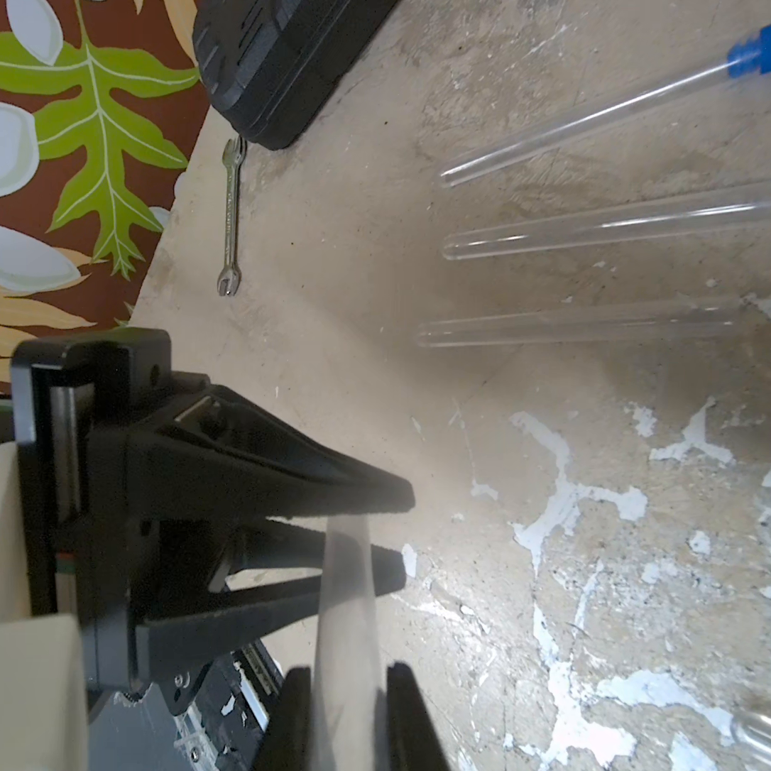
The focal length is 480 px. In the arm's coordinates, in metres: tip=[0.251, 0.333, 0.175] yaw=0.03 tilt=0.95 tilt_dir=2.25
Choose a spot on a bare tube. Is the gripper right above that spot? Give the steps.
Bare tube: at (739, 205)
Going straight down, the gripper lands at: (344, 696)
Error right in the picture ~ 0.081 m
Error up in the picture ~ 0.155 m
Picture right, in the arm's axes = (cos(yaw), sin(yaw)) = (cos(0.03), sin(0.03)) = (1.000, 0.030)
Picture up, in the arm's axes = (-sin(yaw), cos(yaw)) = (-0.030, 1.000)
Move = error right * picture right + error up * picture up = 0.081 * (1.000, 0.030) + 0.155 * (-0.030, 1.000) = (0.076, 0.157) m
Target = tip + move = (0.251, 0.333) + (0.076, 0.157) = (0.327, 0.490) m
Distance to move = sqrt(0.076**2 + 0.157**2) = 0.174 m
Lined up (within 0.02 m)? 0.174 >= 0.02, so no
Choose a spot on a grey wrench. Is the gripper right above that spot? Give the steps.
Grey wrench: at (228, 282)
Going straight down, the gripper lands at: (344, 696)
Error right in the picture ~ -0.267 m
Error up in the picture ~ 0.247 m
Picture right, in the arm's axes = (cos(yaw), sin(yaw)) = (cos(0.03), sin(0.03)) = (1.000, 0.030)
Picture up, in the arm's axes = (-sin(yaw), cos(yaw)) = (-0.030, 1.000)
Move = error right * picture right + error up * picture up = -0.267 * (1.000, 0.030) + 0.247 * (-0.030, 1.000) = (-0.274, 0.239) m
Target = tip + move = (0.251, 0.333) + (-0.274, 0.239) = (-0.023, 0.572) m
Distance to move = sqrt((-0.274)**2 + 0.239**2) = 0.364 m
Lined up (within 0.02 m)? 0.364 >= 0.02, so no
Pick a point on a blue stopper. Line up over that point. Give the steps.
Blue stopper: at (763, 55)
Going straight down, the gripper lands at: (344, 696)
Error right in the picture ~ 0.096 m
Error up in the picture ~ 0.207 m
Picture right, in the arm's axes = (cos(yaw), sin(yaw)) = (cos(0.03), sin(0.03)) = (1.000, 0.030)
Picture up, in the arm's axes = (-sin(yaw), cos(yaw)) = (-0.030, 1.000)
Move = error right * picture right + error up * picture up = 0.096 * (1.000, 0.030) + 0.207 * (-0.030, 1.000) = (0.090, 0.210) m
Target = tip + move = (0.251, 0.333) + (0.090, 0.210) = (0.341, 0.543) m
Distance to move = sqrt(0.090**2 + 0.210**2) = 0.228 m
Already lined up (within 0.02 m)? 0.228 >= 0.02, so no
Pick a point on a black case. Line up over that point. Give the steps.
Black case: at (275, 51)
Going straight down, the gripper lands at: (344, 696)
Error right in the picture ~ -0.143 m
Error up in the picture ~ 0.344 m
Picture right, in the arm's axes = (cos(yaw), sin(yaw)) = (cos(0.03), sin(0.03)) = (1.000, 0.030)
Picture up, in the arm's axes = (-sin(yaw), cos(yaw)) = (-0.030, 1.000)
Move = error right * picture right + error up * picture up = -0.143 * (1.000, 0.030) + 0.344 * (-0.030, 1.000) = (-0.153, 0.340) m
Target = tip + move = (0.251, 0.333) + (-0.153, 0.340) = (0.098, 0.673) m
Distance to move = sqrt((-0.153)**2 + 0.340**2) = 0.373 m
Already lined up (within 0.02 m)? 0.373 >= 0.02, so no
